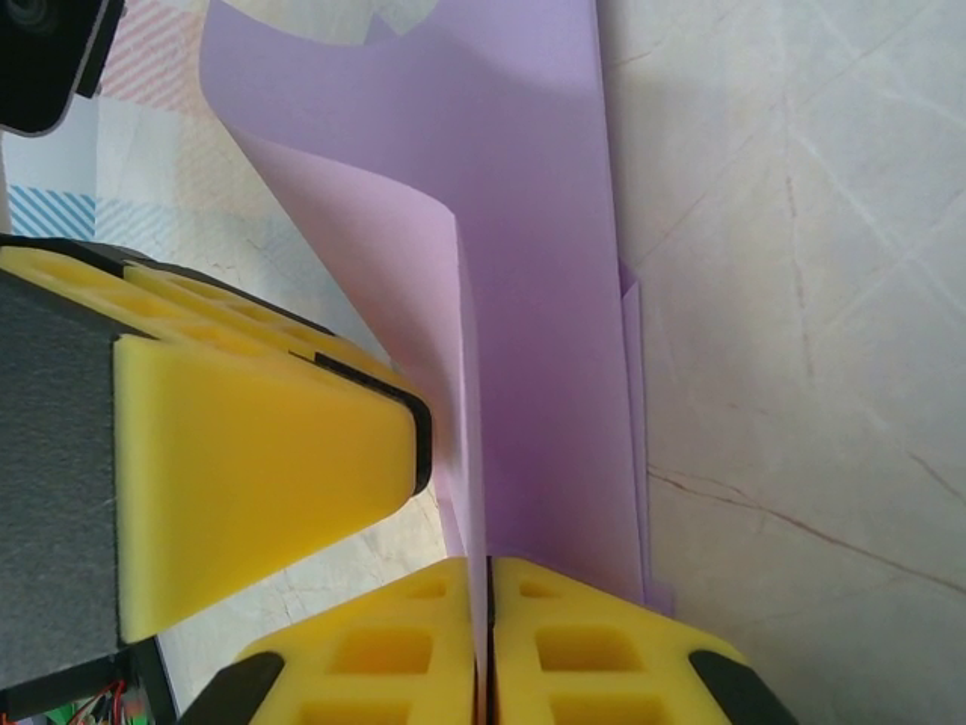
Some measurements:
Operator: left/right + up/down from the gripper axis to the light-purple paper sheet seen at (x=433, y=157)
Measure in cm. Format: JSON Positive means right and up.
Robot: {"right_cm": -1.0, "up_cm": 5.8}
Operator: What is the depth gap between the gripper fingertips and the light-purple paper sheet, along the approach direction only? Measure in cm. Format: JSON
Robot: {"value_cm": 5.3}
